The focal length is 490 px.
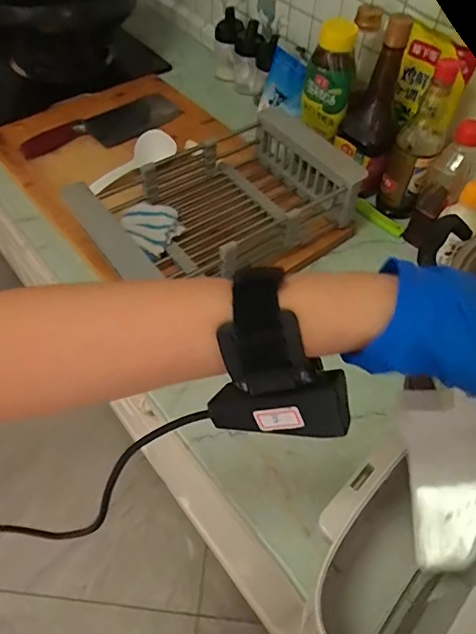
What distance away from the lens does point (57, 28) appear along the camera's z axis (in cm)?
89.7

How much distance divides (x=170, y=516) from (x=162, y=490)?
0.073m

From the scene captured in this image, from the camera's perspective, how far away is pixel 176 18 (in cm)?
108.1

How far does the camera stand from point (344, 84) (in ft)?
2.366

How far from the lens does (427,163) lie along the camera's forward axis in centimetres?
70.7

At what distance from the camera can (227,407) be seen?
0.260 metres

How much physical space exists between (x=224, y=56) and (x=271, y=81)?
18.5 cm

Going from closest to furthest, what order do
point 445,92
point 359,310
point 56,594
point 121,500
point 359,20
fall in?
1. point 359,310
2. point 445,92
3. point 359,20
4. point 56,594
5. point 121,500

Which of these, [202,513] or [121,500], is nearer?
[202,513]

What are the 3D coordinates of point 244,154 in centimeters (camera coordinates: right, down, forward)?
(1.0, -26.3, 79.7)

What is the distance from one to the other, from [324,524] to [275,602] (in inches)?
31.09

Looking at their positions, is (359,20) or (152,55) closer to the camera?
(359,20)

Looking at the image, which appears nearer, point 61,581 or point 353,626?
point 353,626

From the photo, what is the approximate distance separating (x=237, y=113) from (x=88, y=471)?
3.351 ft

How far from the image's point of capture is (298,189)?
0.768 meters

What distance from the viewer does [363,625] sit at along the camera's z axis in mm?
446

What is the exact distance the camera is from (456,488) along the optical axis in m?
0.360

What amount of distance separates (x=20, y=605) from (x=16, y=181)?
101.5 centimetres

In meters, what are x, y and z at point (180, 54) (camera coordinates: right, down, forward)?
(-0.123, -0.559, 1.050)

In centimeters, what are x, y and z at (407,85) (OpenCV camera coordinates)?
(25.2, -34.5, 73.3)

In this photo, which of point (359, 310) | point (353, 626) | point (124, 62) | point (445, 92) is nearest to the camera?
point (359, 310)

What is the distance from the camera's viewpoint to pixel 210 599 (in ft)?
3.924

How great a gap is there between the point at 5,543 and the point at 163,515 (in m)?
0.394
